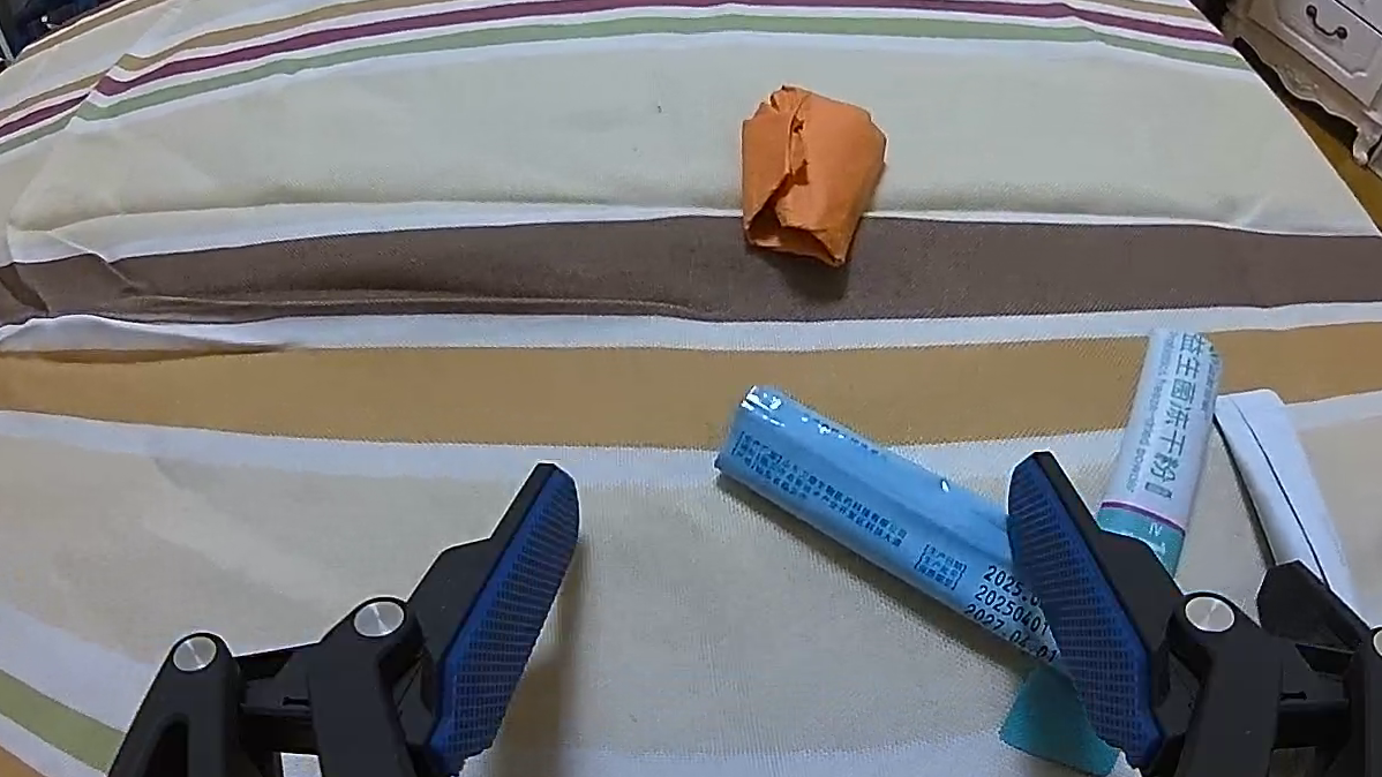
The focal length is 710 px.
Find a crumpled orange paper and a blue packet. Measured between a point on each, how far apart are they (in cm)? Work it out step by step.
Crumpled orange paper: at (809, 178), depth ≈ 16.1 cm
Blue packet: at (864, 522), depth ≈ 11.6 cm
Offset in the image plane ≈ 6.6 cm
Depth offset = 16.1 - 11.6 = 4.5 cm
Distance = √(offset in the image plane² + depth offset²) = √(6.6² + 4.5²) = 8.0 cm
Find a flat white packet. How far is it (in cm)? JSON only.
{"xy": [1278, 485], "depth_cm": 12.8}
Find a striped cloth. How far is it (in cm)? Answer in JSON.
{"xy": [321, 416], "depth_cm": 12.7}
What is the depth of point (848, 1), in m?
0.246
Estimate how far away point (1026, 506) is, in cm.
10.7
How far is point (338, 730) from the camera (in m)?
0.052
